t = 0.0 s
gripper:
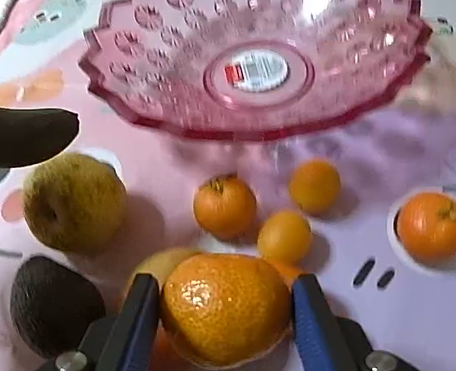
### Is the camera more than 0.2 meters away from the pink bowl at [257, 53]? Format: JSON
{"value": true}

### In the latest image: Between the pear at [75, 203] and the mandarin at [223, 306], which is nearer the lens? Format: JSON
{"value": "mandarin"}

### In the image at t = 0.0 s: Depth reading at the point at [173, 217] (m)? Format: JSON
{"value_m": 0.283}

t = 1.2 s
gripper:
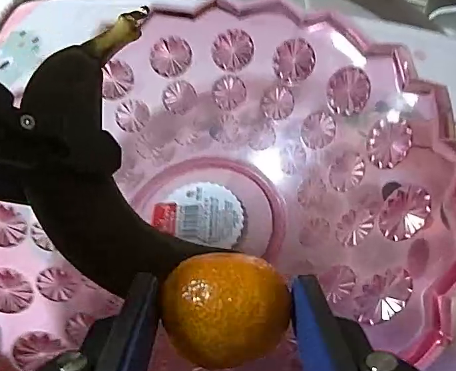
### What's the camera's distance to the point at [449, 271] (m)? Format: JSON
{"value_m": 0.136}

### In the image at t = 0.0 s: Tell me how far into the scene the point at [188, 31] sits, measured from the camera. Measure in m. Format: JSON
{"value_m": 0.375}

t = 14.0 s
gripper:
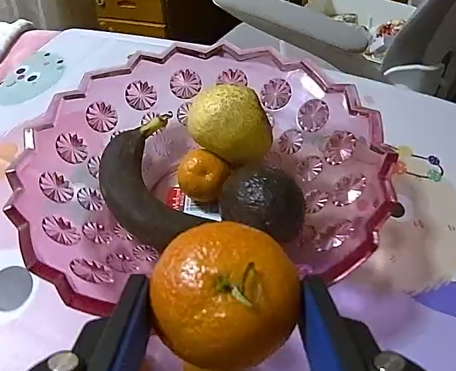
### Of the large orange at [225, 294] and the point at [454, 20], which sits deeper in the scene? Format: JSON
{"value": "point at [454, 20]"}

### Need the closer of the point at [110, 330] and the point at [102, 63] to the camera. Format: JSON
{"value": "point at [110, 330]"}

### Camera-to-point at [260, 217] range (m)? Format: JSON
{"value_m": 0.253}

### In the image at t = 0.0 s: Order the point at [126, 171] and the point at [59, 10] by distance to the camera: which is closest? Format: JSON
{"value": "point at [126, 171]"}

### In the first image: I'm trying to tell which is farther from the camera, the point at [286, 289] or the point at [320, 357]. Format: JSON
{"value": "point at [286, 289]"}

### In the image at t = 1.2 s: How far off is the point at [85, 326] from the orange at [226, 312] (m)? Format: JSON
{"value_m": 0.114}

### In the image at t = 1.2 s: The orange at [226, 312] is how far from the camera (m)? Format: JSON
{"value_m": 0.110}

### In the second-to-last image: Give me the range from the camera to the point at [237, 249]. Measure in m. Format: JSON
{"value_m": 0.228}

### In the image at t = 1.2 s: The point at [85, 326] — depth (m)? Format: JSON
{"value_m": 0.191}

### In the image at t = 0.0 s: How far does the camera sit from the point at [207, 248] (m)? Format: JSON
{"value_m": 0.265}

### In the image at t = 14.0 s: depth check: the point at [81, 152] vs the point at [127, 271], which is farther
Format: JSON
{"value": "point at [81, 152]"}

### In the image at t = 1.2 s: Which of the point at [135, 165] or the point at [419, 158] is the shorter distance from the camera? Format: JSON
{"value": "point at [419, 158]"}

